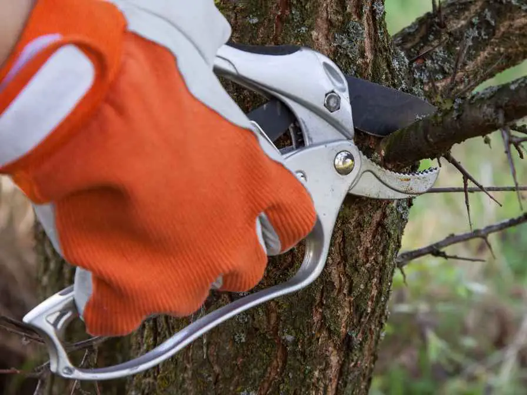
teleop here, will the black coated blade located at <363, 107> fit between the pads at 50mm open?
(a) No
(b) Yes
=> b
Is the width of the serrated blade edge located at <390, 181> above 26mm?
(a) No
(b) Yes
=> a
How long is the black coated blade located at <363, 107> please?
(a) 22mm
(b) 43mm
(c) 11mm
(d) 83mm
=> d
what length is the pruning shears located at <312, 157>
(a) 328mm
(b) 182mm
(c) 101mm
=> b
